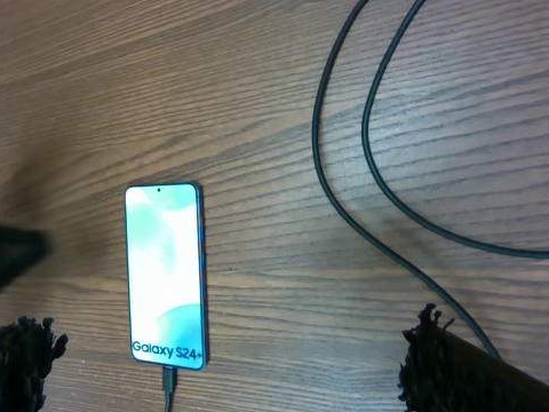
Based on the photo, the length of the phone near [162, 206] is estimated at 16 centimeters.
From the viewpoint of this photo, the phone near [162, 206] is 32 centimeters away.
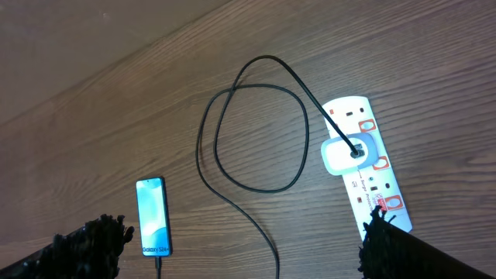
From the viewpoint of this photo, the phone near [150, 187] is 53 centimeters away.
